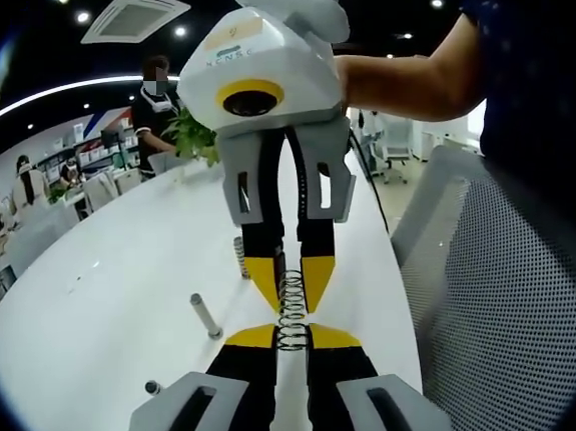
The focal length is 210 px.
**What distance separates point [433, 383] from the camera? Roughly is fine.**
12 centimeters

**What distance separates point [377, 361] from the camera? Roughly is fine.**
14 centimeters

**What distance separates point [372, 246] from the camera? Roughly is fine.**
30 centimeters

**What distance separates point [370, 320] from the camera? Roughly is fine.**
18 centimeters

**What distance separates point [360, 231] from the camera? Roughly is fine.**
34 centimeters

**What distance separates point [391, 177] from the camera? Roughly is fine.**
323 centimeters

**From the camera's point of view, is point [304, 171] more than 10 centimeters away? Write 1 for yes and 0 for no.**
1

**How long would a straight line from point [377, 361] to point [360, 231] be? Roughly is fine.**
23 centimeters

